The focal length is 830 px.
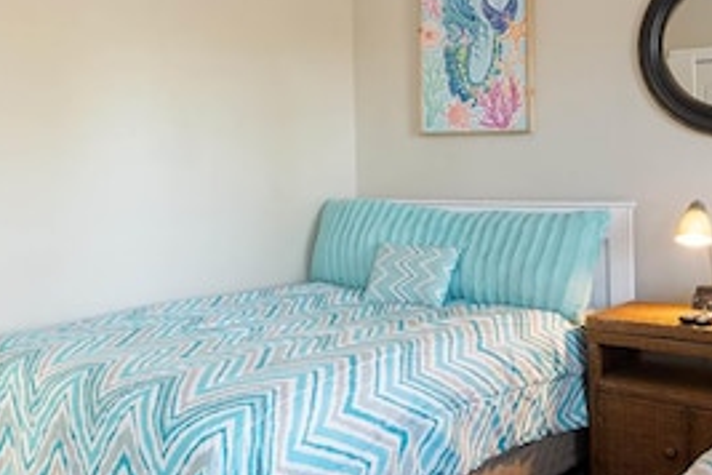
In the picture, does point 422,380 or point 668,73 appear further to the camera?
point 668,73

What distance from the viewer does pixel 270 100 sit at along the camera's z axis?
377 centimetres

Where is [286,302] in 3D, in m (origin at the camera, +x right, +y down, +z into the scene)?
(-0.28, 0.26, 3.29)

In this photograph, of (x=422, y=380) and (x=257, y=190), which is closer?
(x=422, y=380)

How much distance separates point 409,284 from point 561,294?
592 mm

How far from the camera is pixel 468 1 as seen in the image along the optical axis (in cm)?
375

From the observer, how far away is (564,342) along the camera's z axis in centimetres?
293

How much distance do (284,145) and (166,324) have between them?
1.27 metres

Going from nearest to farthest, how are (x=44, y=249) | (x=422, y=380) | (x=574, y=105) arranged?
(x=422, y=380)
(x=44, y=249)
(x=574, y=105)

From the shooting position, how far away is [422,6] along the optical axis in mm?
3904

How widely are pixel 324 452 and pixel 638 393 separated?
4.46 ft

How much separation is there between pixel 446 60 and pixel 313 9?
70 centimetres

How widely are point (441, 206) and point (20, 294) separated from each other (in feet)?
5.97

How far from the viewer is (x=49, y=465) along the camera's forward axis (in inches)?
84.8

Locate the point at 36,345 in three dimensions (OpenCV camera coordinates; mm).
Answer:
(-971, 328, 2515)

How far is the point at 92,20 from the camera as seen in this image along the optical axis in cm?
306

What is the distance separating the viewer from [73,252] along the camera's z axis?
9.86 ft

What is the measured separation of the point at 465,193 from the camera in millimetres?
3824

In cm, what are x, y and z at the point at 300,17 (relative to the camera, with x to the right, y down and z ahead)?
(-27, -104, 394)

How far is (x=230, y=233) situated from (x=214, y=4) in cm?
97

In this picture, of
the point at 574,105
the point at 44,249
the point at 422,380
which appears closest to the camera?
the point at 422,380

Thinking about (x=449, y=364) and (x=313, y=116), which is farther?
(x=313, y=116)

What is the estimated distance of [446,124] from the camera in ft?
12.6
